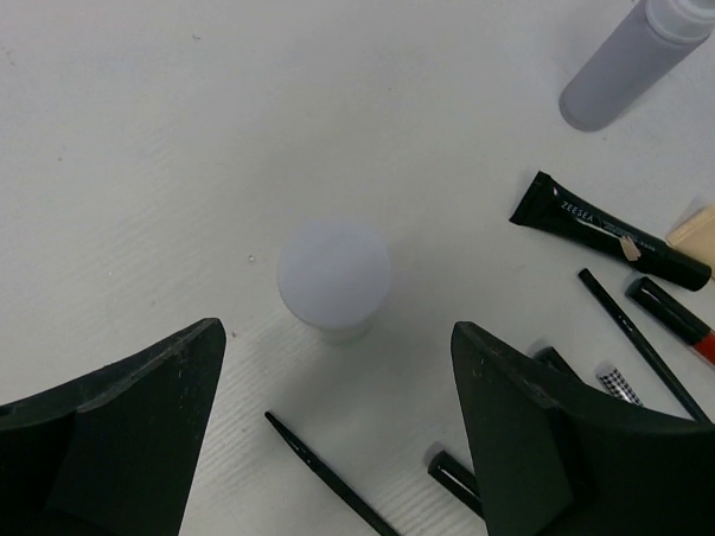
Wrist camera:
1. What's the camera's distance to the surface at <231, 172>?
Approximately 241 mm
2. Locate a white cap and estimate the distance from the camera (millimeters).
<333, 276>, 118 mm
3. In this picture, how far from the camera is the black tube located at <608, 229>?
Approximately 225 mm
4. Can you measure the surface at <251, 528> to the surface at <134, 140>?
Approximately 203 mm
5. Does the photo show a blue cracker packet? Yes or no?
No
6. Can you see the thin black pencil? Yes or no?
Yes
